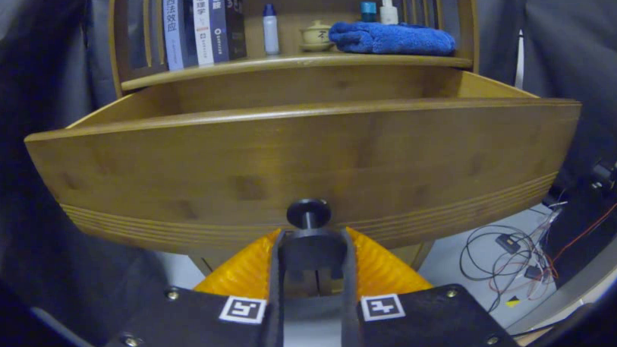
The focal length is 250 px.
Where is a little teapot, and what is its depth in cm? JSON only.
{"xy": [316, 36], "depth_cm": 50.2}
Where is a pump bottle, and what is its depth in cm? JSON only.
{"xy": [387, 7], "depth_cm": 50.9}
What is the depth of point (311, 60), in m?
0.311
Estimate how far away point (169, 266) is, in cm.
61.9
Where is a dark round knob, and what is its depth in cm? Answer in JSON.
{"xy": [307, 212], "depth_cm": 14.8}
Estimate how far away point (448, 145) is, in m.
0.143
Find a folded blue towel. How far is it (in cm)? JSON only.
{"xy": [393, 39], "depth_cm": 32.4}
